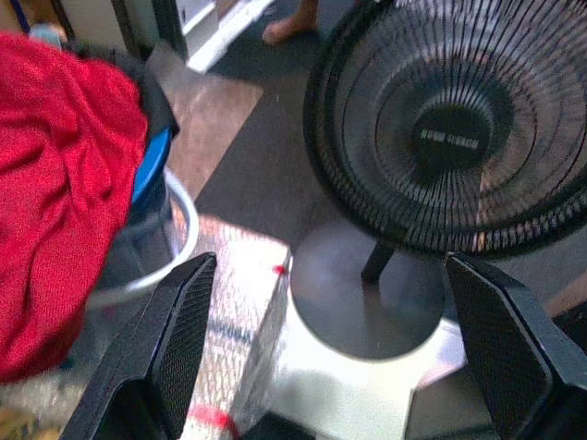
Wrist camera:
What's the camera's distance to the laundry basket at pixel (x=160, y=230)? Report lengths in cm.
I'd estimate 37.4 centimetres.
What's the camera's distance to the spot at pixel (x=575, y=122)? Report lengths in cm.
I'd estimate 35.5 centimetres.
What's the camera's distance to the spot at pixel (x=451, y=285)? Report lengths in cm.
I'd estimate 11.1 centimetres.
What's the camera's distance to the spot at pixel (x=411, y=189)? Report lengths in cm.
I'd estimate 45.1 centimetres.
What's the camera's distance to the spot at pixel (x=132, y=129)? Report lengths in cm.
I'd estimate 33.0 centimetres.
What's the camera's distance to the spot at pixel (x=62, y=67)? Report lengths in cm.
I'd estimate 33.6 centimetres.
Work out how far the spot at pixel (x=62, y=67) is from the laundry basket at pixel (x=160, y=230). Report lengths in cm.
approx 17.2 centimetres
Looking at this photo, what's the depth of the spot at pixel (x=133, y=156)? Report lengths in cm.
The spot at pixel (x=133, y=156) sits about 31.7 centimetres away.
